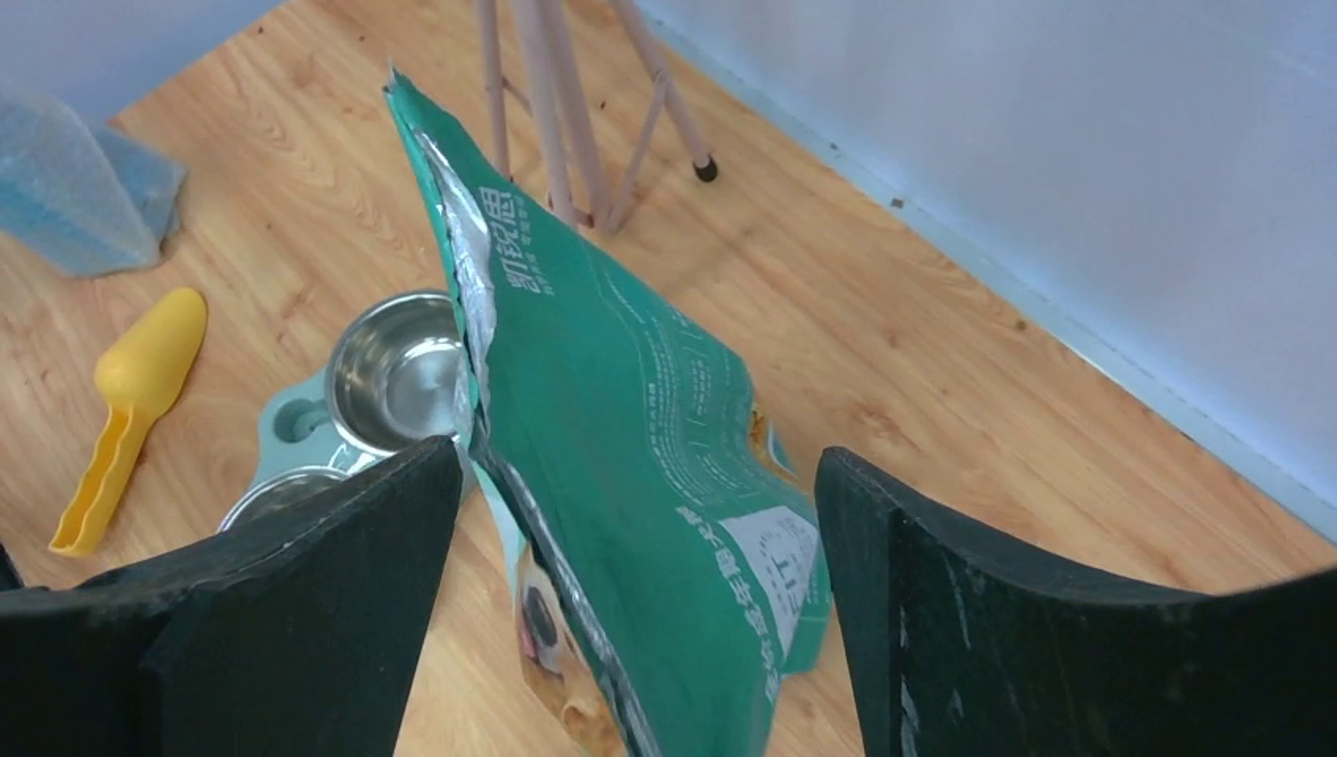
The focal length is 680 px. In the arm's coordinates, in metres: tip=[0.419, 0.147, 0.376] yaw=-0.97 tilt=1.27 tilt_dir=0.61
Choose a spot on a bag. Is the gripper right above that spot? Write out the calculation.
Bag: pixel (656, 516)
Where the gripper would land: (646, 498)
Error right in the picture ~ 0.002 m
Error up in the picture ~ -0.004 m
Picture right, in the arm's axes = (cos(yaw), sin(yaw)) = (cos(-0.97), sin(-0.97)) = (0.565, -0.825)
Picture up, in the arm's axes = (-sin(yaw), cos(yaw)) = (0.825, 0.565)
Move = error right * picture right + error up * picture up = 0.002 * (0.565, -0.825) + (-0.004) * (0.825, 0.565) = (-0.002, -0.004) m
Target = tip + move = (0.419, 0.147) + (-0.002, -0.004) = (0.417, 0.143) m
Length of the move = sqrt((-0.002)**2 + (-0.004)**2) = 0.004 m
Lined up (within 0.02 m)? 0.004 < 0.02, so yes
